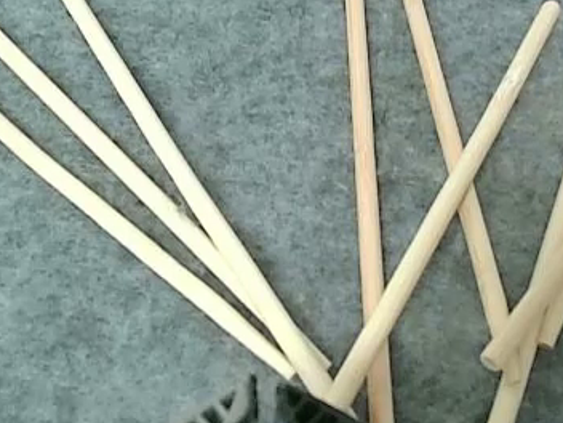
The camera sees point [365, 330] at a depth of 7 in.
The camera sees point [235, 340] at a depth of 7 in.
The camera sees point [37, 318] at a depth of 7 in.
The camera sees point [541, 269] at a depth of 7 in.
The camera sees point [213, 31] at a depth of 9 in.
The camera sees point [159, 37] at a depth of 9 in.
